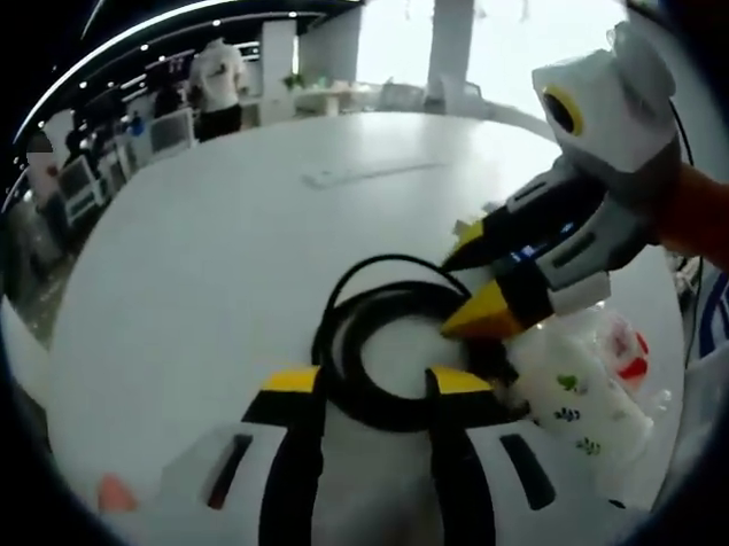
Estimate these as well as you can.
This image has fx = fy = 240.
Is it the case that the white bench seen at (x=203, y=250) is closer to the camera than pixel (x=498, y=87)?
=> Yep.
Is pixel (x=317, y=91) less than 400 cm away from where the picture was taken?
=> Yep.
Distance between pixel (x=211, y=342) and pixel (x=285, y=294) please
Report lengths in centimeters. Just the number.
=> 6.7
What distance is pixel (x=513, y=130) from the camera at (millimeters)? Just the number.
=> 1162
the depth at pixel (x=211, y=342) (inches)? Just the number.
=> 5.5
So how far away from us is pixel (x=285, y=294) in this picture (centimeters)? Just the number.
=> 17.4
